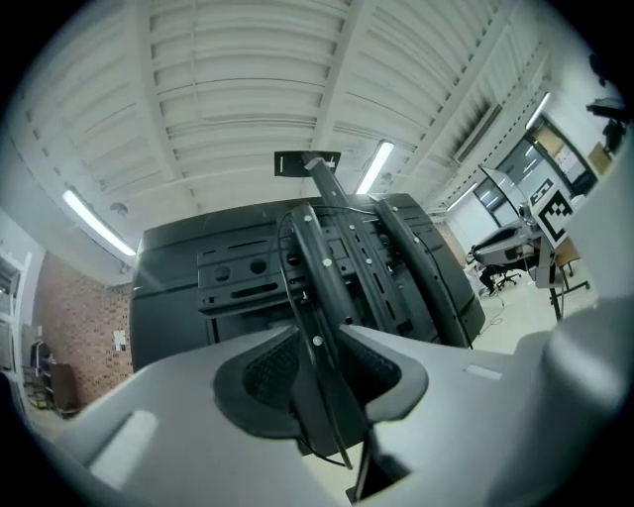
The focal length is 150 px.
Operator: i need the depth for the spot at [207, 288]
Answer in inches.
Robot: approximately 8.6in
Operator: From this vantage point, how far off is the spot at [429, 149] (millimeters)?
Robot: approximately 1622mm
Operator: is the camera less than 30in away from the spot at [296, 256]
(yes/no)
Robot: yes
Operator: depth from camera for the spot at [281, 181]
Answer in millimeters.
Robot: approximately 1759mm
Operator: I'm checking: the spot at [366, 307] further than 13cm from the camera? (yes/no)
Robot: yes
